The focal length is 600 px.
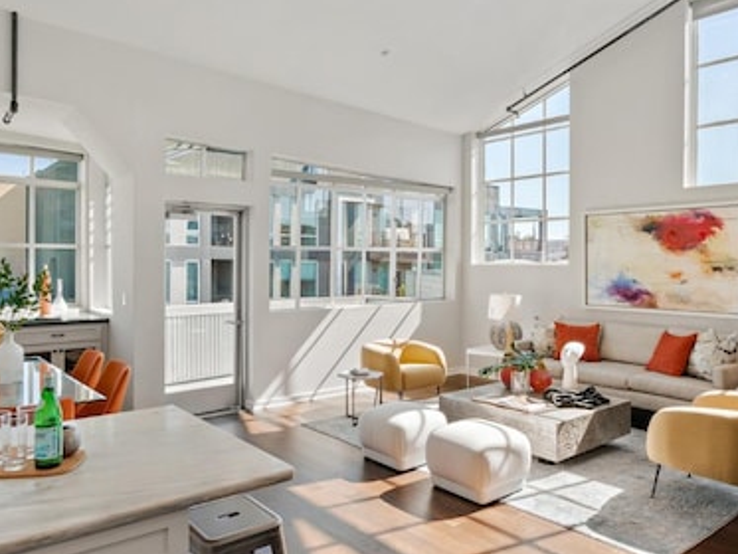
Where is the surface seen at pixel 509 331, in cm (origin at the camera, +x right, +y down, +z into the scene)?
(156, 61, 692)

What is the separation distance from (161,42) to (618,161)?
4.73 m

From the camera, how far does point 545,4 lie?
5650 mm

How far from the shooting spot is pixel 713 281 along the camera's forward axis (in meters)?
5.90

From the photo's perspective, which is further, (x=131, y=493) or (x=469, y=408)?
(x=469, y=408)

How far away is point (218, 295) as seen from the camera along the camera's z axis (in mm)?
5912

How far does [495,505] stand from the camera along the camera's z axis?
378 centimetres

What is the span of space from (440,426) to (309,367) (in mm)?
2278

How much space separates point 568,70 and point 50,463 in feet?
22.4

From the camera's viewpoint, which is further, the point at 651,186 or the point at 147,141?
the point at 651,186

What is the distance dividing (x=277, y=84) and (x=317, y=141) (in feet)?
2.42

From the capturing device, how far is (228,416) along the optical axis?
5689 millimetres

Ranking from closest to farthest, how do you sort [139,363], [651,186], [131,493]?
[131,493], [139,363], [651,186]

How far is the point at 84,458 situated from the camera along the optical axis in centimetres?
176

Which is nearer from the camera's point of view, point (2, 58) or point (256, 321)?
point (2, 58)

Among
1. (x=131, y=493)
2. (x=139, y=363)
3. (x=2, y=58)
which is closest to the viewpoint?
(x=131, y=493)

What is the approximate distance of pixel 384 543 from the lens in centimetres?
323

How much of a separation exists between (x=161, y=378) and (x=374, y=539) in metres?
2.77

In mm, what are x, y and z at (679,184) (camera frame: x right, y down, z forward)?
(3032, -907, 6134)

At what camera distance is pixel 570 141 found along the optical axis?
6958 mm

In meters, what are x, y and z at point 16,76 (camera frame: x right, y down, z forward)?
(-2.64, -1.50, 4.35)

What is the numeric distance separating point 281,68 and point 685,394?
4.58 m

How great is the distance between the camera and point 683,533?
11.3ft
